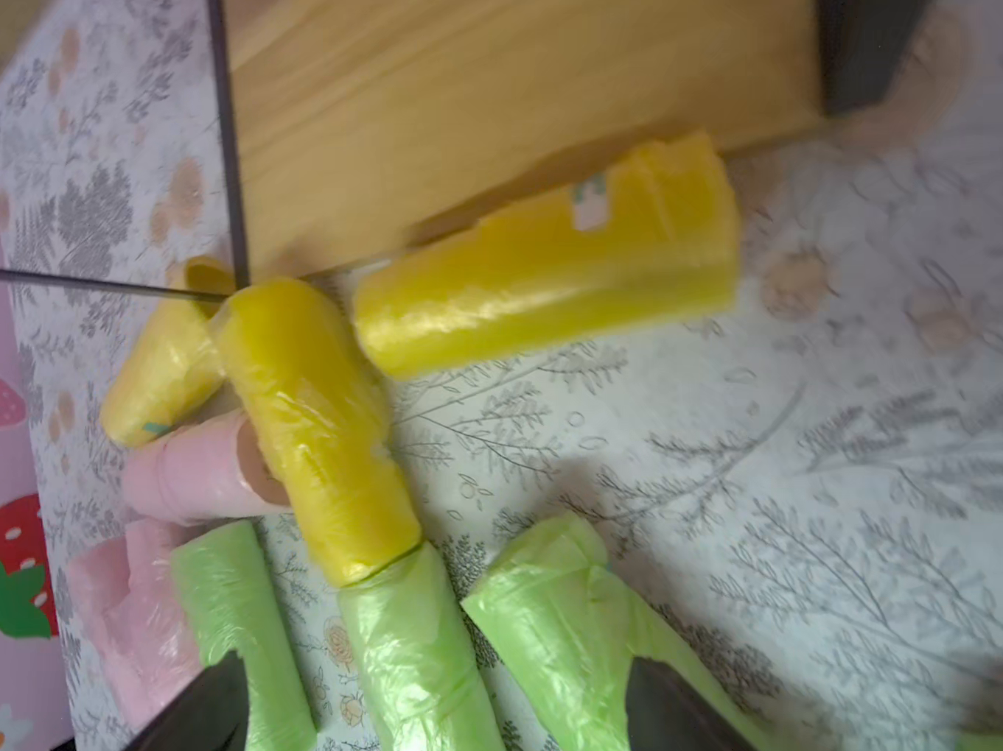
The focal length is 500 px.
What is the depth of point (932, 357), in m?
0.145
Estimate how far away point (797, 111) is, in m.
0.150
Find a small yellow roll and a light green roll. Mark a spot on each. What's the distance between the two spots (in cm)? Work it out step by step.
Small yellow roll: pixel (310, 391), depth ≈ 22.9 cm
Light green roll: pixel (566, 623), depth ≈ 17.0 cm
Difference across the image ≈ 12.8 cm
Depth difference = 22.9 - 17.0 = 5.9 cm
Straight-line distance = √(difference across the image² + depth difference²) = √(12.8² + 5.9²) = 14.1 cm
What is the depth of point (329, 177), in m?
0.259
